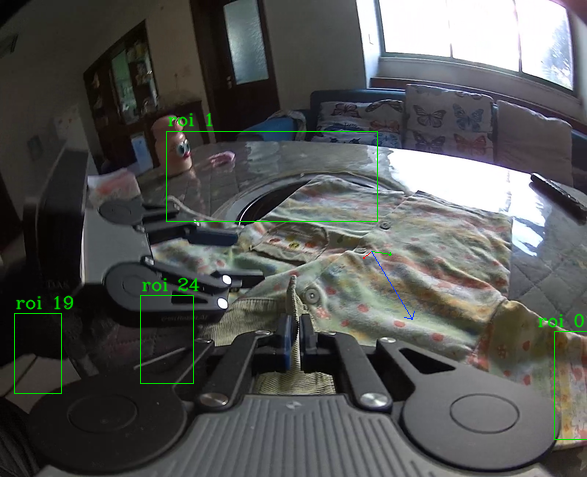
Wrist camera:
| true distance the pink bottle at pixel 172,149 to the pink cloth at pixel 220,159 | 12.5 cm |
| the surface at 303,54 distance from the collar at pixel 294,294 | 223.8 cm |
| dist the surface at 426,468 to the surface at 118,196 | 66.4 cm |
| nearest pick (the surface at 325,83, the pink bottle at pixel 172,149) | the pink bottle at pixel 172,149 |
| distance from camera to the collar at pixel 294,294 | 18.3 cm |
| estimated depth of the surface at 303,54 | 173.5 cm |
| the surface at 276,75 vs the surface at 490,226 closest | the surface at 490,226 |
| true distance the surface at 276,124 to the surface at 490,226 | 156.3 cm |
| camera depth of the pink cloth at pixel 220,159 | 63.7 cm |
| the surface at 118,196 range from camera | 51.9 cm |
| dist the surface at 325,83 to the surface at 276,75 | 45.7 cm |
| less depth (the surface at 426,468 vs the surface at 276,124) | the surface at 426,468 |
